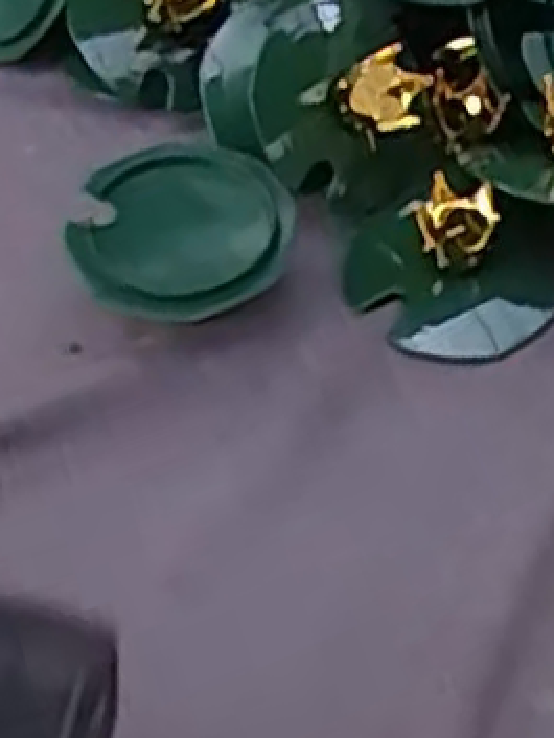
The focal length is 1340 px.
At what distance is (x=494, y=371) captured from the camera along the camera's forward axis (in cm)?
45.0

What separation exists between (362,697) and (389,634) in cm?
1.9

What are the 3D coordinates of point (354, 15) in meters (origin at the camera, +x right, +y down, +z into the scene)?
(0.030, -0.136, 0.507)

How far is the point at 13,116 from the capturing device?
1.679 ft

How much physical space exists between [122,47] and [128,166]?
0.091 meters

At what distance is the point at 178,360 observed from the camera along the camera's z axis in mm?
437

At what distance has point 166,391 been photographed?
1.412 feet

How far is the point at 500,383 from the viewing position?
0.446 meters

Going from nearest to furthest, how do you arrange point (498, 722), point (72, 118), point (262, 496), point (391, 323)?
point (498, 722) → point (262, 496) → point (391, 323) → point (72, 118)

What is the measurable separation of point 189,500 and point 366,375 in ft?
0.244

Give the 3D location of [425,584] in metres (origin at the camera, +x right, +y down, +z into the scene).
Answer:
(0.043, 0.062, 0.397)

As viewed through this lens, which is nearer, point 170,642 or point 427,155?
point 170,642

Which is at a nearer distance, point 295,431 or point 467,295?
point 295,431

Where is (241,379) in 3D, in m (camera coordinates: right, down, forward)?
(-0.011, 0.003, 0.434)

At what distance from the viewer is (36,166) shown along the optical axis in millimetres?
497

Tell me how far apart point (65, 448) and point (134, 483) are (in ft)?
0.083

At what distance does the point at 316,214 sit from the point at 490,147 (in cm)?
6.7

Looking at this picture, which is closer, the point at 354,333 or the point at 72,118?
the point at 354,333

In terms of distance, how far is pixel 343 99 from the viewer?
1.486 ft

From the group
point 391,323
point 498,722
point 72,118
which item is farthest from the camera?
point 72,118

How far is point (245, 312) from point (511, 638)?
142mm

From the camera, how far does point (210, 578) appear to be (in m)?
0.408

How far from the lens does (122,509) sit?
0.416 metres
